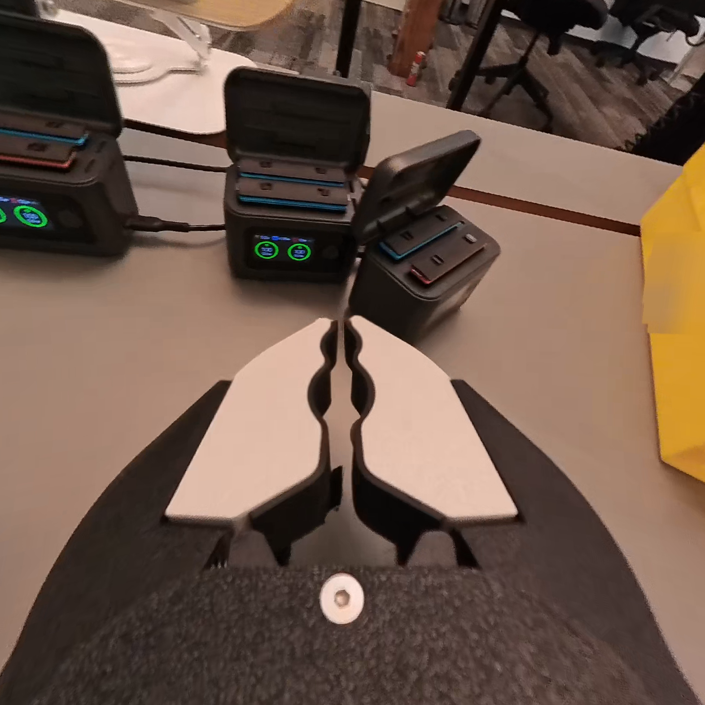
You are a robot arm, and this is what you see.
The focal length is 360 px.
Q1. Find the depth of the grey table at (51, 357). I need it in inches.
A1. 6.6 inches.

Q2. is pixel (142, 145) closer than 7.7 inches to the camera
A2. Nope.

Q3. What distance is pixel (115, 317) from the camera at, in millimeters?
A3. 185 millimeters.

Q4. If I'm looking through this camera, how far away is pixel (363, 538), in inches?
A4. 6.1 inches.

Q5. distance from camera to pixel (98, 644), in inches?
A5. 1.8 inches.

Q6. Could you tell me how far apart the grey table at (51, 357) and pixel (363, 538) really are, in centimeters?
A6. 16.6 centimeters.

